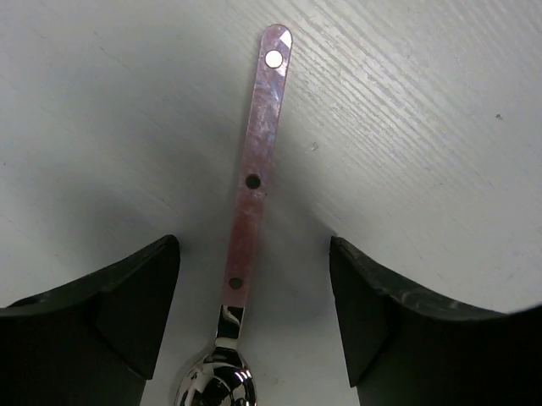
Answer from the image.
Work out how far left or right the spoon is from the claw. I need it in cm.
1.6cm left
Robot, is the handle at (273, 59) under 18cm from your finger tips? Answer yes or no.
Yes
